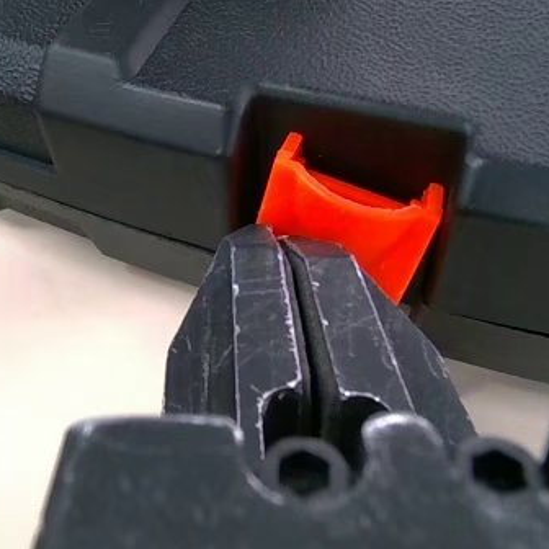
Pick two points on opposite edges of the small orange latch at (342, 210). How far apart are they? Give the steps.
Actual size ≈ 2.7 cm
Edge pixels: (269, 178), (428, 249)
Size in the image = √((428 − 269)² + (249 − 178)²) = 174 px
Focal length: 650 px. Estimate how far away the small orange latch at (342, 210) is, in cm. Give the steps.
Distance = focal length × actual size / size in the image = 650 × 2.7 / 174 = 10.1 cm
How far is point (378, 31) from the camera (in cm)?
11.0
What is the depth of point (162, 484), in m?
0.044
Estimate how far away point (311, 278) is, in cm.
8.2
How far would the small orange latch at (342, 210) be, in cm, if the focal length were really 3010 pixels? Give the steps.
Distance = focal length × actual size / size in the image = 3010 × 2.7 / 174 = 46.7 cm
